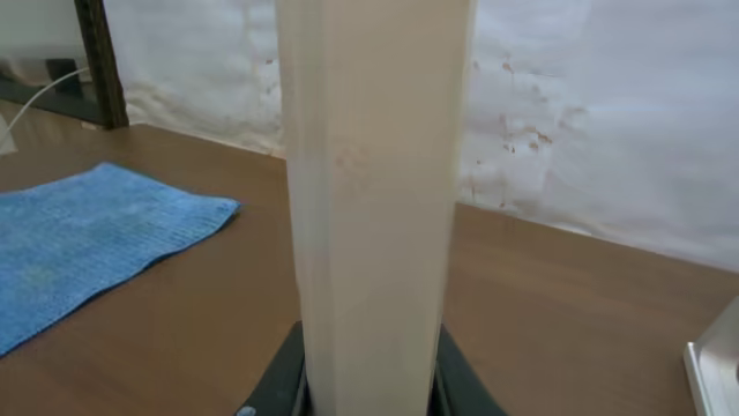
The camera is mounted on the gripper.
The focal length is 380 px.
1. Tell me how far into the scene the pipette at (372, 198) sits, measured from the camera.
0.055 m
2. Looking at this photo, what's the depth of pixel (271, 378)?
0.073 m
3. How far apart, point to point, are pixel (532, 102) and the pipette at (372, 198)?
0.444 m
